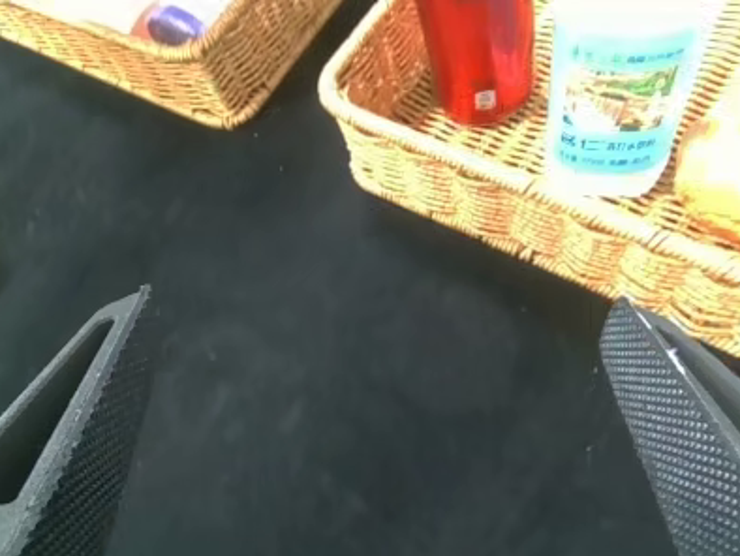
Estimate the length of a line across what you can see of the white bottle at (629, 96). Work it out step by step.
Actual span ≈ 5.7 cm
Opposite edges: (550, 94), (689, 99)
Span in pixels = √((689 - 550)² + (99 - 94)²) = 139 px
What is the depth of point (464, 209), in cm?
31.9
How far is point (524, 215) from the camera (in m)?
0.290
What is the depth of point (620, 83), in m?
0.243
